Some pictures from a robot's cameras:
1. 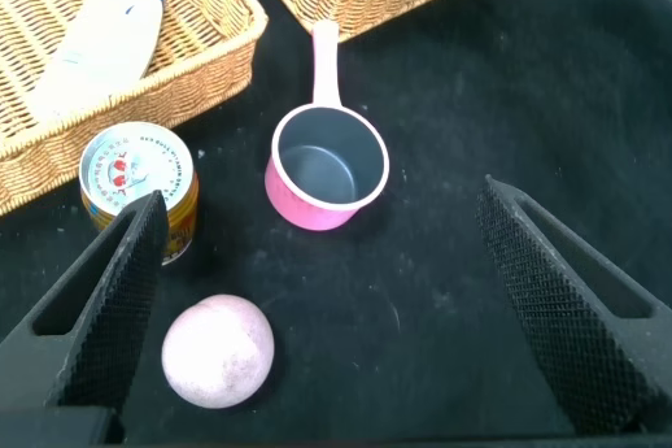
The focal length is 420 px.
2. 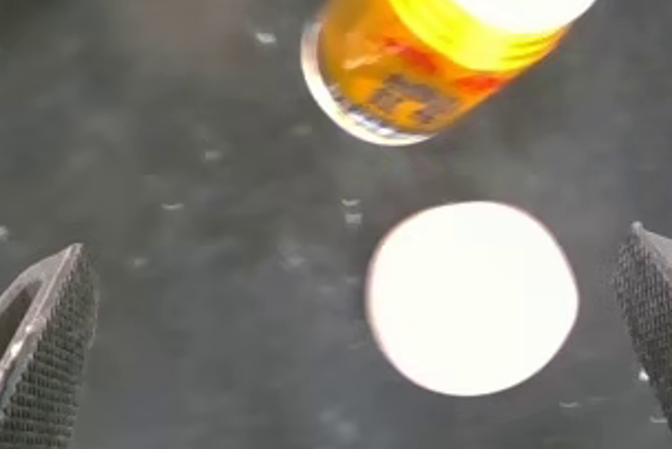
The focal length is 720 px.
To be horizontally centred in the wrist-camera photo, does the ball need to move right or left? Left.
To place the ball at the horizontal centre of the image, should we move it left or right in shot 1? Right.
